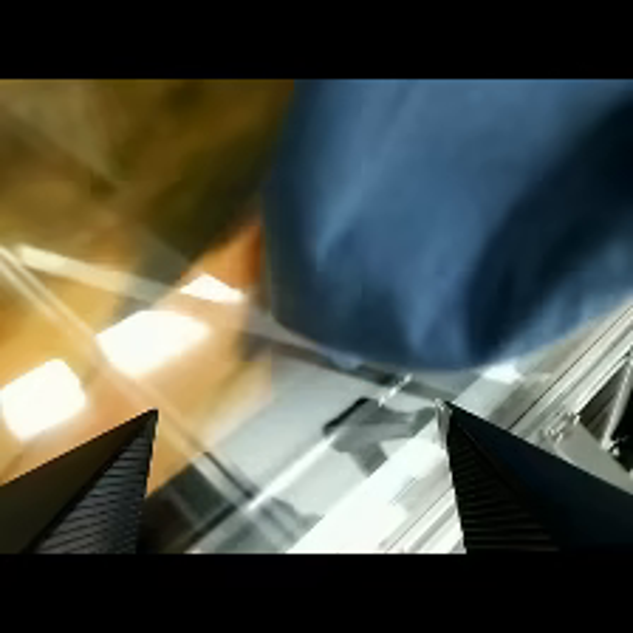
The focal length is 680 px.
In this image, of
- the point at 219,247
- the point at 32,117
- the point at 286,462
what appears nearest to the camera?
the point at 32,117

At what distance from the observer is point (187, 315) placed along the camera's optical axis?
20.6 centimetres

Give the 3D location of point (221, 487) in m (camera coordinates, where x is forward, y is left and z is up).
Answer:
(0.266, 0.029, -0.063)

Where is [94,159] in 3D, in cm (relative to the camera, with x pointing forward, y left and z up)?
(16.0, 4.7, 4.0)

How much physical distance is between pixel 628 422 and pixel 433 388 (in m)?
0.340

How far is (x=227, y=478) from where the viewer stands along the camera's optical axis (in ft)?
0.871

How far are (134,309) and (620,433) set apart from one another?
0.543 metres

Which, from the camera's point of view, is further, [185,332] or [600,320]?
[600,320]

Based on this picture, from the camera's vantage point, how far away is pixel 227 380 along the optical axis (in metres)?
0.235

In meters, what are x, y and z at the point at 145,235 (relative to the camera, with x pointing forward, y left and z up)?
(0.180, 0.040, 0.024)

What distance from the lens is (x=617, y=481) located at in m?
0.432

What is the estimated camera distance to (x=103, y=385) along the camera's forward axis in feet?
0.644

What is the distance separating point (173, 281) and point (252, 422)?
0.082 m

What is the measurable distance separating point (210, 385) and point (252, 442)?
1.73 inches

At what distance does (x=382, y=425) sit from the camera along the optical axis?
13.09 inches

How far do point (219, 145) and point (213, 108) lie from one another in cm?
1.0

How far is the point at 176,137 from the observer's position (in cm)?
17.2

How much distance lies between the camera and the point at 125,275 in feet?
0.597

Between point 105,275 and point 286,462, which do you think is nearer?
point 105,275

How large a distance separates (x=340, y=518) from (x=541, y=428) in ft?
0.615

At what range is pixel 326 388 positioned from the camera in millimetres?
283

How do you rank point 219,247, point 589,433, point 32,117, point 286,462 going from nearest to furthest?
1. point 32,117
2. point 219,247
3. point 286,462
4. point 589,433

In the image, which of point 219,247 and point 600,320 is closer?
point 219,247
